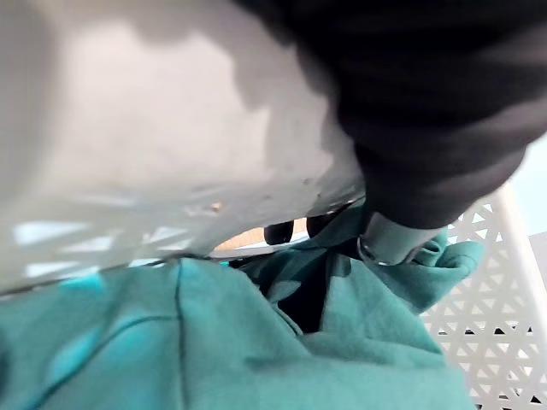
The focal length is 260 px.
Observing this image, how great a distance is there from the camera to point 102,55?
4.3 cm

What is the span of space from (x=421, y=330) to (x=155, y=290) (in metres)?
0.093

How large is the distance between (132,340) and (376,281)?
83 mm

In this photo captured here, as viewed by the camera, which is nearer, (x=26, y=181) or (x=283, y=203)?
(x=26, y=181)

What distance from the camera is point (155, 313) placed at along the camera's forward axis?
71 millimetres

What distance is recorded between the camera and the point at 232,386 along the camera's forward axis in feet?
0.207

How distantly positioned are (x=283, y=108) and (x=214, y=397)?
0.070 m

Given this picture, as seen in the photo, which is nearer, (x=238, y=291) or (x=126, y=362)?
(x=126, y=362)

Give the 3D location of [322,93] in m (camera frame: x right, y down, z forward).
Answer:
(0.010, -0.028, 0.061)

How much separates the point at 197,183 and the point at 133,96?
0.024 metres

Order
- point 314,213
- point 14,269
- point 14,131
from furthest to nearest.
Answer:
point 314,213 > point 14,269 > point 14,131

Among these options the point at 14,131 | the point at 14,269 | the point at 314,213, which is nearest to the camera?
the point at 14,131

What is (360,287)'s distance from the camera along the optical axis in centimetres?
9.9

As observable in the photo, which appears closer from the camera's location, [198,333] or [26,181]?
[26,181]

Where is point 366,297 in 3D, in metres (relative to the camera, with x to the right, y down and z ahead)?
(0.033, 0.032, 0.097)

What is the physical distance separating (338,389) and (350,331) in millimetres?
25

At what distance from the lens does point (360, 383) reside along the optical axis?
0.234 ft

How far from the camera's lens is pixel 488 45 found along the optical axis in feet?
0.121

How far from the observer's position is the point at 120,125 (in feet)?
0.167

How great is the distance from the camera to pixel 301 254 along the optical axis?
11.5 centimetres

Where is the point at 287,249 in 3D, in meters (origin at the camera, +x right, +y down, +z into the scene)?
(0.004, 0.017, 0.119)

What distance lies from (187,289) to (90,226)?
31 millimetres

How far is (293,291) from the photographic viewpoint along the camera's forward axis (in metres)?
0.111
